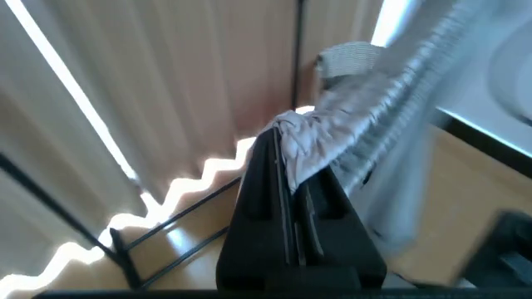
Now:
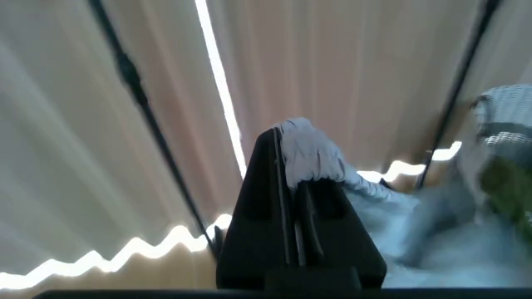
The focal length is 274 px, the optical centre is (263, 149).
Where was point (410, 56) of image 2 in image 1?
[258, 25]
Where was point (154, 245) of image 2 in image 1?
[36, 275]
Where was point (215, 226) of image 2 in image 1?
[111, 229]
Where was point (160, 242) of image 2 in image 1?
[44, 269]
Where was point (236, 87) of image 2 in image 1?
[85, 78]
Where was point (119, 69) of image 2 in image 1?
out of view
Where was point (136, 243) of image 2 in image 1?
[12, 280]
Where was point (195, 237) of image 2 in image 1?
[88, 249]
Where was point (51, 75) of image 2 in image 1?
out of view
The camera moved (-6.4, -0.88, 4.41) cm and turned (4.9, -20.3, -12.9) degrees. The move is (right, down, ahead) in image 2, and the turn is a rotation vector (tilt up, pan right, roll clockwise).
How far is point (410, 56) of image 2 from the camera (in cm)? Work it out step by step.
In image 1: (258, 25)
Lens distortion: small
With the camera's turn undone = (258, 25) rotated by (-4.9, 20.3, 12.9) degrees = (384, 57)
Parallax in x = 384 - 410 = -26 px
Pixels from centre = 384 - 263 = 121 px
Depth = (focal length · move right - pixels from centre · move ahead) / parallax = (274 · (-6.4) - 121 · 4.41) / (-26) = (-1753.6 - 533.61) / (-26) = -2287.21 / (-26) = 88.0 cm
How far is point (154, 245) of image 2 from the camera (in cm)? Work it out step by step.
In image 1: (36, 275)
Lens distortion: small
With the camera's turn undone = (36, 275) rotated by (-4.9, 20.3, 12.9) degrees = (143, 240)
Parallax in x = 143 - 154 = -11 px
Pixels from centre = 143 - 263 = -120 px
Depth = (focal length · move right - pixels from centre · move ahead) / parallax = (274 · (-6.4) - (-120) · 4.41) / (-11) = (-1753.6 - (-529.2)) / (-11) = -1224.4 / (-11) = 111.3 cm
